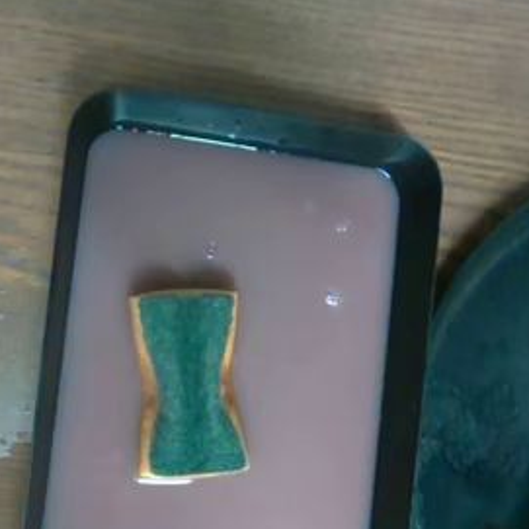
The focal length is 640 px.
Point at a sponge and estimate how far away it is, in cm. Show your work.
Location: (192, 446)
Edges: (184, 292), (193, 477)
Size in the image = √((193 - 184)² + (477 - 292)²) = 185 px
Real size ≈ 9.2 cm
Depth = focal length × real size / size in the image = 640 × 9.2 / 185 = 31.8 cm
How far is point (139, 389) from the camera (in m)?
0.33
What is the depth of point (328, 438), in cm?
34.5
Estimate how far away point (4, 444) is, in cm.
32.2
